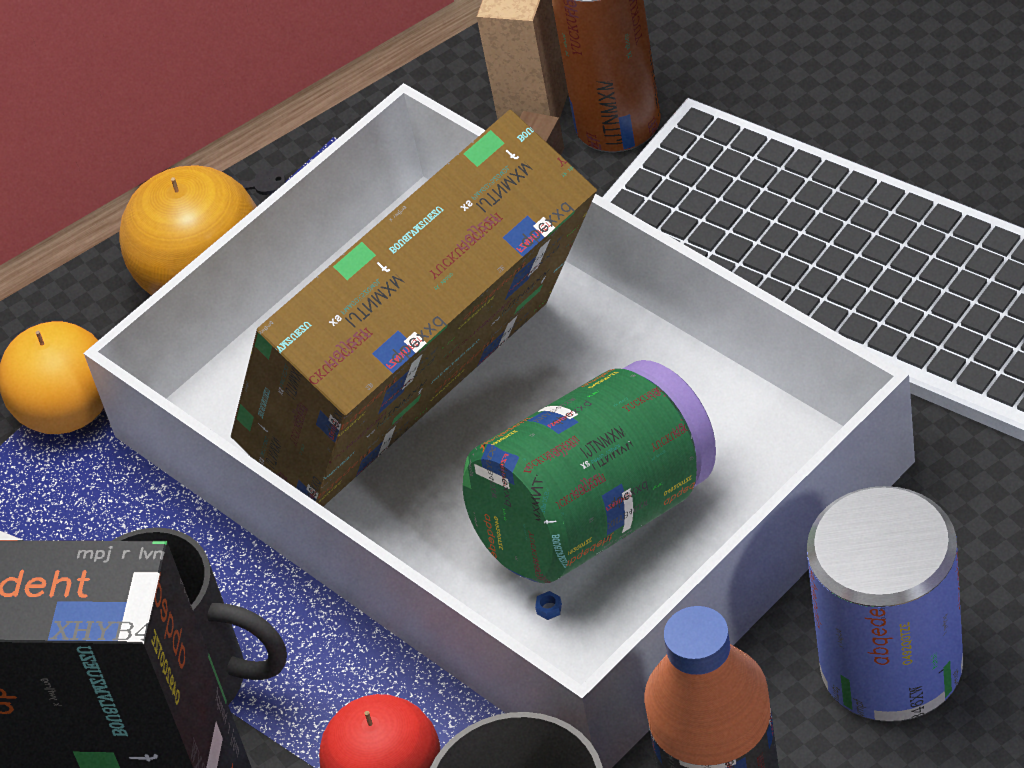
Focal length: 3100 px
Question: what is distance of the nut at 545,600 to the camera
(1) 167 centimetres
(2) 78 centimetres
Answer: 1

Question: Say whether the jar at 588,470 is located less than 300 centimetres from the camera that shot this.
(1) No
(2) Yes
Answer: 2

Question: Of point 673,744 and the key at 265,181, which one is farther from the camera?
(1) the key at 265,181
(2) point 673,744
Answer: 1

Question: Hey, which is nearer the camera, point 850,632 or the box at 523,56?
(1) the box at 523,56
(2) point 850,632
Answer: 2

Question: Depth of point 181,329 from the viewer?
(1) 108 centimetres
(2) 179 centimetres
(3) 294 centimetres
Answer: 2

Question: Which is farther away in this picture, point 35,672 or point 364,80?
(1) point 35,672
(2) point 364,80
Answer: 2

